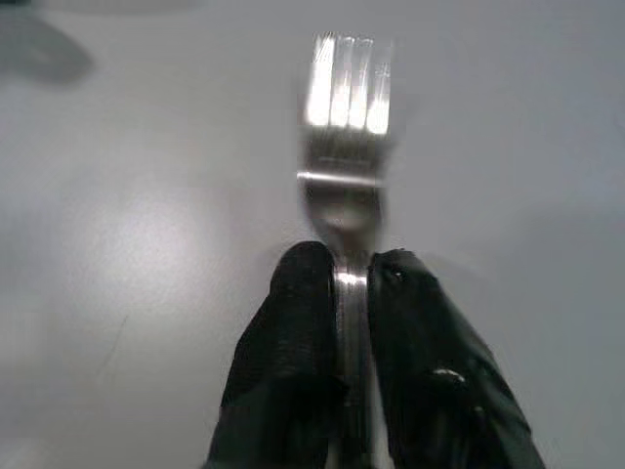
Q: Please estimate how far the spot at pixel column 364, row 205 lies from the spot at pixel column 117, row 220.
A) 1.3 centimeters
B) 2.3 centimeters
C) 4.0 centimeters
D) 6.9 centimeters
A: D) 6.9 centimeters
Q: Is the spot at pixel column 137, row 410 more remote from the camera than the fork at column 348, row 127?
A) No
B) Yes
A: A) No
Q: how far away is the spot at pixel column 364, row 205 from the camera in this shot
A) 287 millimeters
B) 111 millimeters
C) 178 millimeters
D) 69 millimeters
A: B) 111 millimeters
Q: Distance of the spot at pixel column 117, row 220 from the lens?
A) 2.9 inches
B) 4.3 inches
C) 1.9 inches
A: B) 4.3 inches
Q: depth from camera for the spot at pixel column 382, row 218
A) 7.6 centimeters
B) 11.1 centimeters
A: B) 11.1 centimeters
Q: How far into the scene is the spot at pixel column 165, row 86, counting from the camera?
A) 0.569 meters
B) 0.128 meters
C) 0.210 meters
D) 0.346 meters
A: B) 0.128 meters
